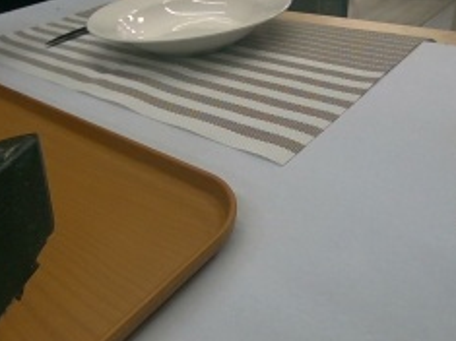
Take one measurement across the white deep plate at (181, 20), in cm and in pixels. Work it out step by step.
Physical size ≈ 18.9 cm
Opposite edges: (88, 24), (276, 14)
Apparent size = √((276 - 88)² + (24 - 14)²) = 188 px
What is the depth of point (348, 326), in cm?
15.8
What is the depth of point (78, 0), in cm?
66.9
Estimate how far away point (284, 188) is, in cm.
23.2
